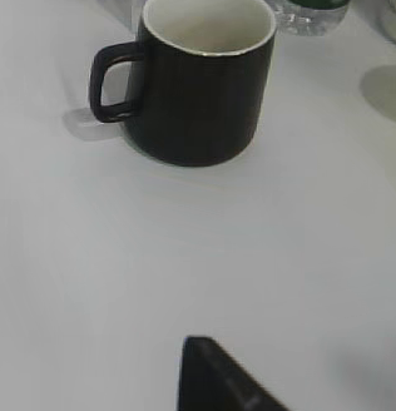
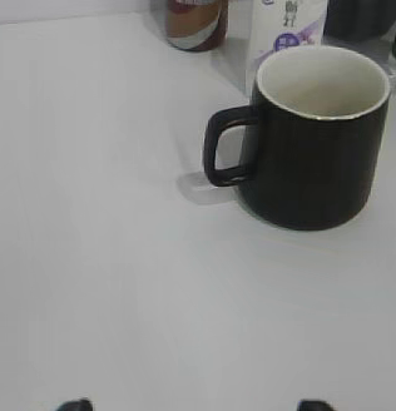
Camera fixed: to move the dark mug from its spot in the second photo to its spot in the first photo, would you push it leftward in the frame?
yes
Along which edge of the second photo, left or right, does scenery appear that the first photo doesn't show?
left
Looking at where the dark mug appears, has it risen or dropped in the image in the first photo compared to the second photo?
risen
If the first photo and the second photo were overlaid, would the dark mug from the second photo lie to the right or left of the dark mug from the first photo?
right
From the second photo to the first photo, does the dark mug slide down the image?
no
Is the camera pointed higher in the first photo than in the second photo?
no
